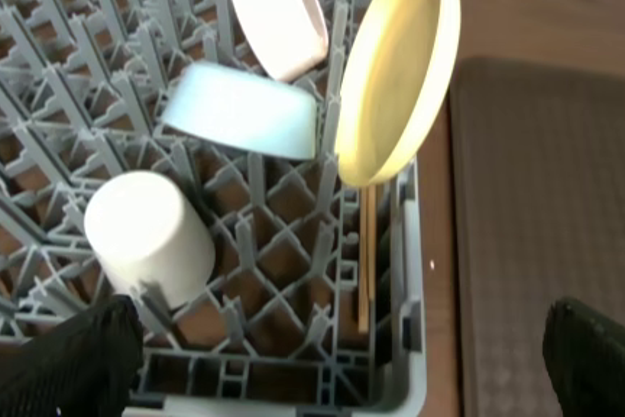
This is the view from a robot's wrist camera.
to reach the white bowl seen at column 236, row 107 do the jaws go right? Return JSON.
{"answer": false}

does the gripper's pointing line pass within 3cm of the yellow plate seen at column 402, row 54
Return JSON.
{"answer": false}

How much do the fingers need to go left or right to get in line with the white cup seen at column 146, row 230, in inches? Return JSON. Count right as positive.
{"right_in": -4.4}

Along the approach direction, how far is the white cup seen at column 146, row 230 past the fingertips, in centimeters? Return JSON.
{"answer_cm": 15.6}

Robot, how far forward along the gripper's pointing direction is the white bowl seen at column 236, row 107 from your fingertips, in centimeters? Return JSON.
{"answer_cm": 22.3}

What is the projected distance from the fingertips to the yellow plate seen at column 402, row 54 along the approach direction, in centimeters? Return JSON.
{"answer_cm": 31.1}

